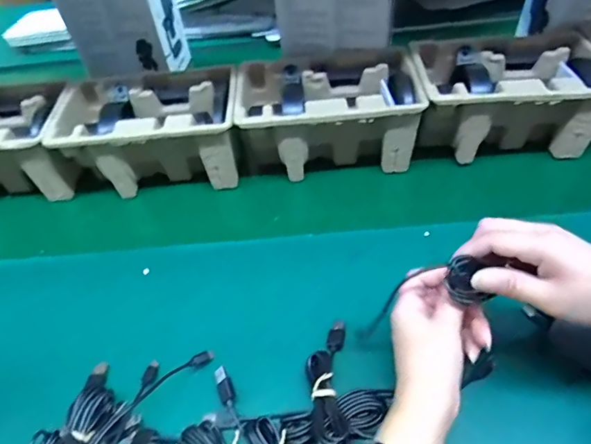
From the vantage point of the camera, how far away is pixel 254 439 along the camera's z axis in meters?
0.367

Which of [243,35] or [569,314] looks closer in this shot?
[569,314]

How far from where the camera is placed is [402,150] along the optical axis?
1.876 feet

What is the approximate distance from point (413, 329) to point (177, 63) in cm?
64.7

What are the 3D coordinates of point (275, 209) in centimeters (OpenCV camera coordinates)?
(-2.7, -1.6, 61.0)

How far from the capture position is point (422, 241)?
0.509 metres

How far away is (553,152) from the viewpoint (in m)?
0.593

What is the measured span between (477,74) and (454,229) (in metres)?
0.192

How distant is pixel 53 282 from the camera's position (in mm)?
532

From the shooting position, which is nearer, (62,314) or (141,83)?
(62,314)

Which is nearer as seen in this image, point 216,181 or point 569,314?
point 569,314

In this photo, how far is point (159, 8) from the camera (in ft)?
2.373

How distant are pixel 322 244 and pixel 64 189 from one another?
35.8 centimetres

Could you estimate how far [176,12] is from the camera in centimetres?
79.3

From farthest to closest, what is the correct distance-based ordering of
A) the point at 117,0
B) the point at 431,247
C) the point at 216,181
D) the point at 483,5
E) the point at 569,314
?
the point at 483,5 → the point at 117,0 → the point at 216,181 → the point at 431,247 → the point at 569,314

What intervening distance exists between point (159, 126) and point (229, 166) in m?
0.098

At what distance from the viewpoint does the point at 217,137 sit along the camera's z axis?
0.531 m

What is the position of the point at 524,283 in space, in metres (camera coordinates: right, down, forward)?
(0.164, 0.044, 0.322)

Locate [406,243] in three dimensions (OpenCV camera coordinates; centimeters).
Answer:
(12.6, 2.4, 50.8)

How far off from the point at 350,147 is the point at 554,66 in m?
0.278

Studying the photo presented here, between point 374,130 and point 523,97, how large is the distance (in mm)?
167

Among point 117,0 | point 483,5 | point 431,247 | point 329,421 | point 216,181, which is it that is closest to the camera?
point 329,421

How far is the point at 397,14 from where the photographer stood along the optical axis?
994 mm
